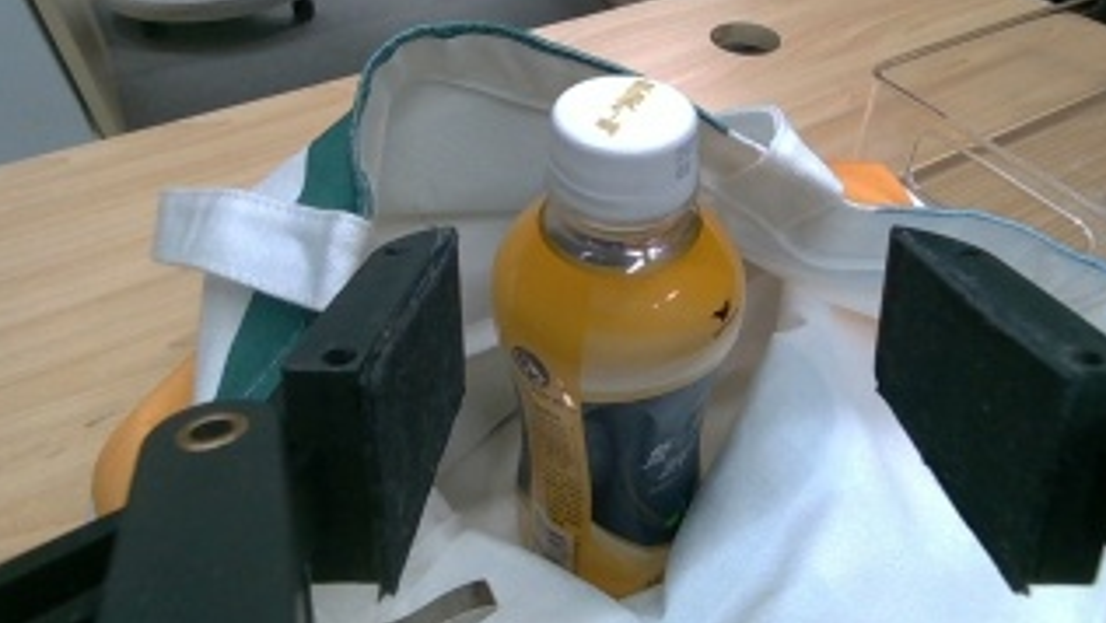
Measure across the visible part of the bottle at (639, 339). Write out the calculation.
Physical span: about 5.1 cm
Edges: (496, 301), (719, 360)
Span in pixels = sqrt((719 - 496)^2 + (360 - 301)^2) = 231 px
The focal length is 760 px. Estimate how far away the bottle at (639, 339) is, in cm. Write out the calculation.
Depth = focal length * physical span / span in pixels = 760 * 5.1 / 231 = 16.8 cm
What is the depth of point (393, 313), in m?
0.08
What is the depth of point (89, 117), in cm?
127.7
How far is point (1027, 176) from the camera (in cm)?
28.9
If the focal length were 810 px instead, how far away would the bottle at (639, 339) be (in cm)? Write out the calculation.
Depth = focal length * physical span / span in pixels = 810 * 5.1 / 231 = 17.9 cm
